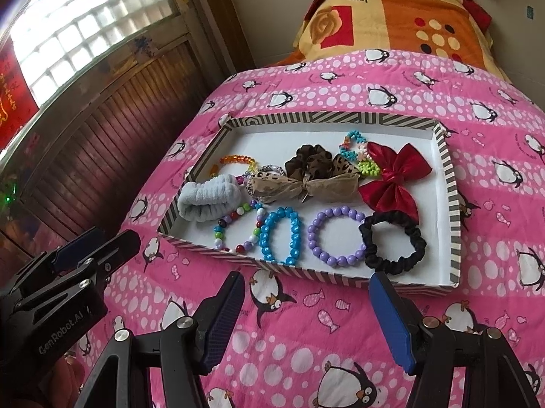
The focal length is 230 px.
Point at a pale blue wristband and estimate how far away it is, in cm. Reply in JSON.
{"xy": [205, 200], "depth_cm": 25.3}
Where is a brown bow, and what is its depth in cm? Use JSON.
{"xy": [305, 185], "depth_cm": 24.6}
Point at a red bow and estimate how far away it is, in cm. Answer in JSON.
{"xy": [396, 178], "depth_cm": 23.7}
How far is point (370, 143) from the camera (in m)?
0.248
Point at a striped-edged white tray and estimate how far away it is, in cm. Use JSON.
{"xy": [450, 191], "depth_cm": 20.5}
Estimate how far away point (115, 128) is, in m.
0.375
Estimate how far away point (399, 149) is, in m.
0.285
